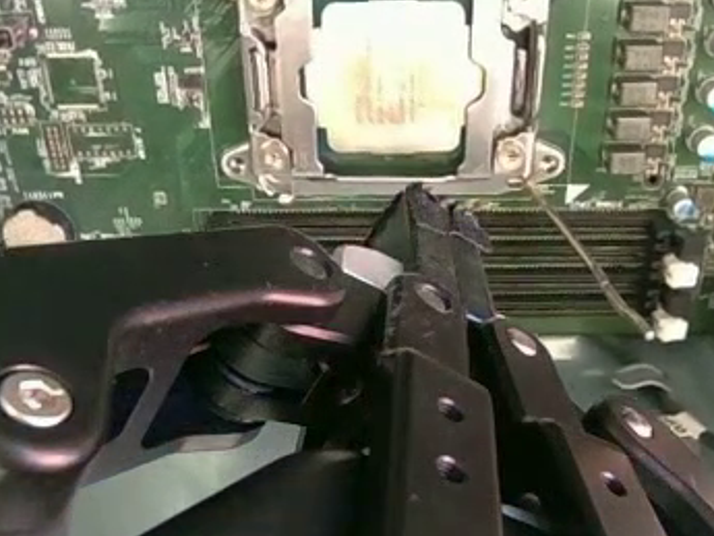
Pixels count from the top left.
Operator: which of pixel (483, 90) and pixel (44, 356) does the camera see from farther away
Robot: That's pixel (483, 90).
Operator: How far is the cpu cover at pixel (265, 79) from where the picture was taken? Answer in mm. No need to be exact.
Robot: The depth is 230 mm.
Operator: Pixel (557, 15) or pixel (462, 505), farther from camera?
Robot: Pixel (557, 15), by depth.
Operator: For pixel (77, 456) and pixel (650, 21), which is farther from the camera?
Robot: Probably pixel (650, 21).
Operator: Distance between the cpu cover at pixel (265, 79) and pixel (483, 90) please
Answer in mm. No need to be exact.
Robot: About 60 mm apart.
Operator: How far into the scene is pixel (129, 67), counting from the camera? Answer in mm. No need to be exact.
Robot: 236 mm from the camera.
